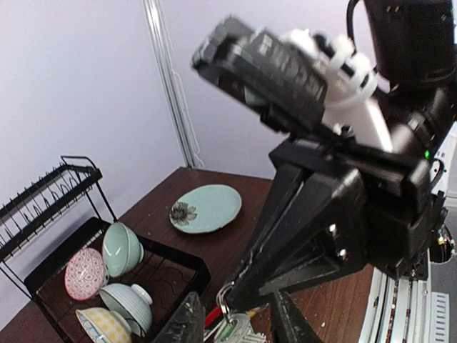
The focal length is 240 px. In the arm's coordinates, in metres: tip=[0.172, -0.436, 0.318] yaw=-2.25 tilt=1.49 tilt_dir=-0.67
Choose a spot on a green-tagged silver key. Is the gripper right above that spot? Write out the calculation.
Green-tagged silver key: pixel (237, 331)
Spot straight below the gripper: (247, 329)
Gap right in the picture: about -0.006 m
Gap up in the picture: about -0.001 m
Picture right, in the arm's axes = (cos(yaw), sin(yaw)) = (cos(-2.25), sin(-2.25)) = (-0.628, -0.778)
Picture up, in the arm's axes = (-sin(yaw), cos(yaw)) = (0.778, -0.628)
Move = gap right * picture right + gap up * picture up = -0.006 * (-0.628, -0.778) + (-0.001) * (0.778, -0.628) = (0.003, 0.005) m
New position = tip + move = (0.172, -0.436) + (0.003, 0.005) = (0.175, -0.431) m
Length of the move = sqrt(0.003^2 + 0.005^2) = 0.006 m
Lined up (within 0.02 m)? 0.006 < 0.02, so yes
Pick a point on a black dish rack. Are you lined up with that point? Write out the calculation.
Black dish rack: pixel (170, 273)
Spot straight below the gripper: (247, 329)
Gap right in the picture: about -0.188 m
Gap up in the picture: about 0.247 m
Picture right, in the arm's axes = (cos(yaw), sin(yaw)) = (cos(-2.25), sin(-2.25)) = (-0.628, -0.778)
Picture up, in the arm's axes = (-sin(yaw), cos(yaw)) = (0.778, -0.628)
Move = gap right * picture right + gap up * picture up = -0.188 * (-0.628, -0.778) + 0.247 * (0.778, -0.628) = (0.310, -0.009) m
New position = tip + move = (0.172, -0.436) + (0.310, -0.009) = (0.482, -0.445) m
Length of the move = sqrt(0.310^2 + (-0.009)^2) = 0.310 m
Lined up (within 0.02 m)? 0.310 >= 0.02, so no
